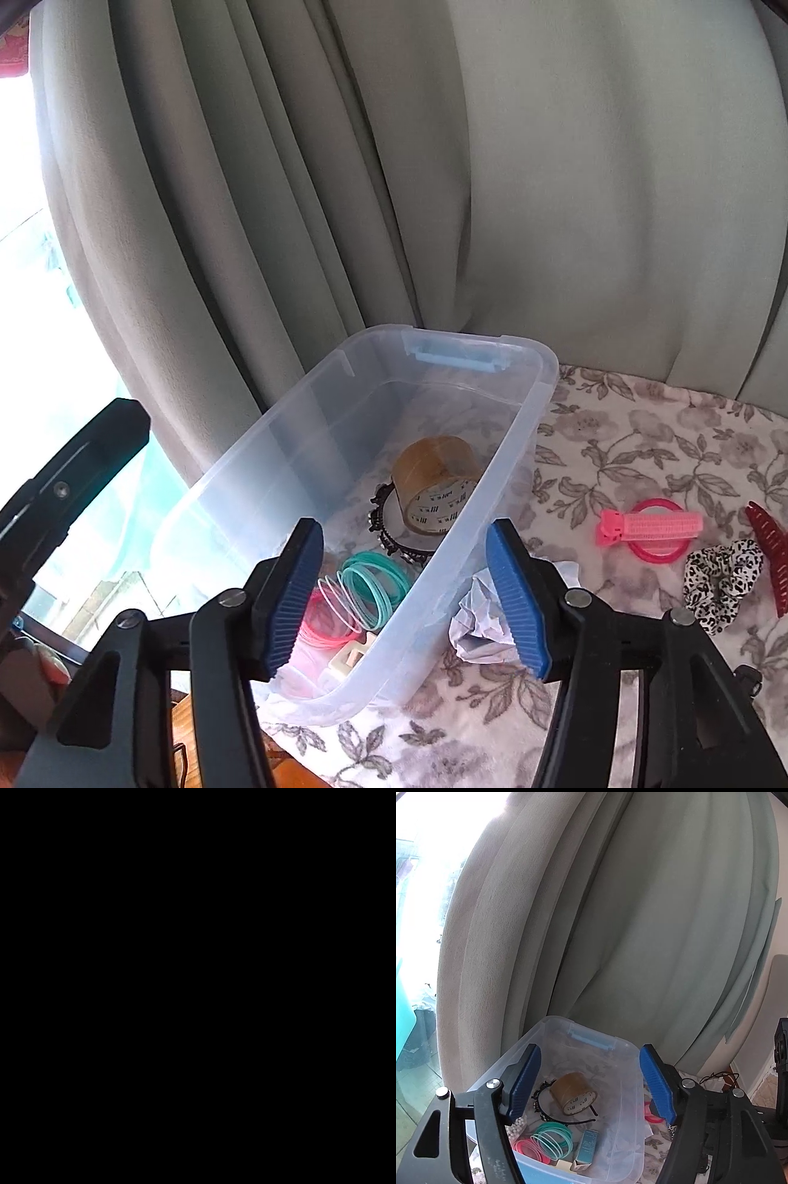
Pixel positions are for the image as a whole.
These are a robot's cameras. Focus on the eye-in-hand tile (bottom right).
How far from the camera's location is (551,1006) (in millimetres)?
564

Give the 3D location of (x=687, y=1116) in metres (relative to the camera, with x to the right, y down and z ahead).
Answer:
(0.036, 0.047, 0.050)

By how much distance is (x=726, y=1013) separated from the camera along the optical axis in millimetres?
463

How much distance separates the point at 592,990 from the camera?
53.9 cm

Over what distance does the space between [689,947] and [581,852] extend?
376 millimetres

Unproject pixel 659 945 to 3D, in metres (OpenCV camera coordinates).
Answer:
(0.174, -0.113, 0.451)

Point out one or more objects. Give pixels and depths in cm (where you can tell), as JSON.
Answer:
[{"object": "brown tape roll", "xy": [572, 1093], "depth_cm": 30.8}, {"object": "black headband", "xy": [542, 1106], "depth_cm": 32.6}, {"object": "small teal box", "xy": [587, 1148], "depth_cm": 22.1}, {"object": "clear plastic container", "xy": [625, 1045]}]

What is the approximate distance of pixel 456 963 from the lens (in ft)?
0.559

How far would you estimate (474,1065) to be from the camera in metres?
0.209

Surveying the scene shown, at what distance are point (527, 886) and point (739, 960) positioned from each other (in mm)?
575

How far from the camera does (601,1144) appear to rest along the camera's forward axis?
0.772 feet

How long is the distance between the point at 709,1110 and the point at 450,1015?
10.35 inches

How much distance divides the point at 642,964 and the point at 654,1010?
15.1 centimetres

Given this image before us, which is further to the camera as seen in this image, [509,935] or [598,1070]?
[598,1070]

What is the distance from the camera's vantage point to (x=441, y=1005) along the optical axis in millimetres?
174

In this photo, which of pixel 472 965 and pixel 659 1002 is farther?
pixel 659 1002

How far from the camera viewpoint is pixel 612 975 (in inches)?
19.83

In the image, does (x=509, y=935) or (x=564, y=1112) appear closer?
(x=509, y=935)
